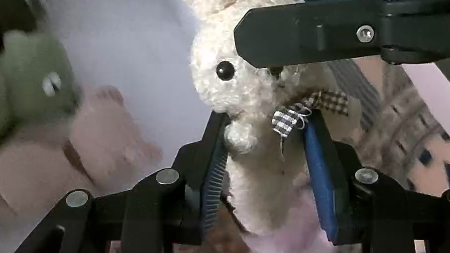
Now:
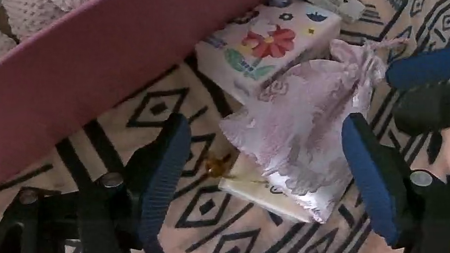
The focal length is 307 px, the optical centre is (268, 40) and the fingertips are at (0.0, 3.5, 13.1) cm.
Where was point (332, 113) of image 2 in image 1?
[316, 227]
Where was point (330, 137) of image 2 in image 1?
[316, 242]
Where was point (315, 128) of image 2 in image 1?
[306, 236]
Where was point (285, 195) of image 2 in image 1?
out of view
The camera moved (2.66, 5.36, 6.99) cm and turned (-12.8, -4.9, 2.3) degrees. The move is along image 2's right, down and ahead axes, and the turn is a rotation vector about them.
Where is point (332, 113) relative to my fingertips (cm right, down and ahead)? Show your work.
In image 1: (316, 227)
Lens distortion: too large to triangulate
Estimated depth ~ 14.6 cm
Right of the camera ~ 3.2 cm
Down from the camera ~ 3.6 cm
Offset = (right, down, depth) - fingertips = (3.2, 3.6, 14.6) - (0.0, 3.5, 13.1) = (3.2, 0.1, 1.5) cm
Would closing now pinch that exact spot? maybe
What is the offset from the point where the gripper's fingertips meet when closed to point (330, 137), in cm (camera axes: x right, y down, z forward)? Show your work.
In image 1: (316, 242)
Lens distortion: too large to triangulate
Estimated depth ~ 14.3 cm
Right of the camera ~ 3.0 cm
Down from the camera ~ 4.7 cm
Offset = (right, down, depth) - fingertips = (3.0, 4.7, 14.3) - (0.0, 3.5, 13.1) = (3.0, 1.2, 1.2) cm
Would closing now pinch that exact spot? maybe
